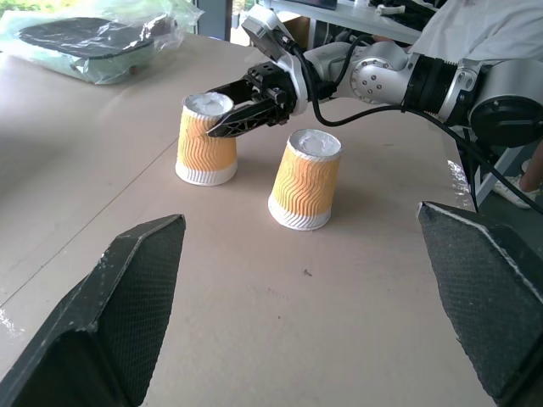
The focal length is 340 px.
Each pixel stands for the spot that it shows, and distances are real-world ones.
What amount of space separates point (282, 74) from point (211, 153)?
11.1 centimetres

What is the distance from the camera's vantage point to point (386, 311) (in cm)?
28.7

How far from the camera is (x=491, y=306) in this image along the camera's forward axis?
2.71 inches

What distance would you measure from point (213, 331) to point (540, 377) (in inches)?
8.87

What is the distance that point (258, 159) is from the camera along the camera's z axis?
431 mm

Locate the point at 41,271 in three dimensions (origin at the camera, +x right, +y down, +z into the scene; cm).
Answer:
(-19.1, 5.5, 27.6)

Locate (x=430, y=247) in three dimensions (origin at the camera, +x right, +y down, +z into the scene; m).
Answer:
(0.046, 0.012, 0.096)

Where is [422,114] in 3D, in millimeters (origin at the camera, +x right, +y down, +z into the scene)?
(163, -97, 356)

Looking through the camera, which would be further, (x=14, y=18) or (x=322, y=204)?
(x=14, y=18)

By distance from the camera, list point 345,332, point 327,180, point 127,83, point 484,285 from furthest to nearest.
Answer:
point 127,83, point 327,180, point 345,332, point 484,285

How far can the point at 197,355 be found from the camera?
9.44 inches

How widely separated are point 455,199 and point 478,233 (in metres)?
0.394

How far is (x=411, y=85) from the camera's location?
1.107 feet

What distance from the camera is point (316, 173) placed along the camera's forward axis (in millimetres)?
312

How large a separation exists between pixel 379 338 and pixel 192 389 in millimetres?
148

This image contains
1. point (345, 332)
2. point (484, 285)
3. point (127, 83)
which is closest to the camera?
point (484, 285)

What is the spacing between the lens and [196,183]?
384 mm

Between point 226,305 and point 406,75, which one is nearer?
point 226,305

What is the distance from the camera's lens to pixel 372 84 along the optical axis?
35.6cm

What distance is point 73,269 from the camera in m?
0.281

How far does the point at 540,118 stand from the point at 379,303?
0.722 feet

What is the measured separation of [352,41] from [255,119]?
14.8 centimetres

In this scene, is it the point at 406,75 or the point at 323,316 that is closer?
the point at 323,316
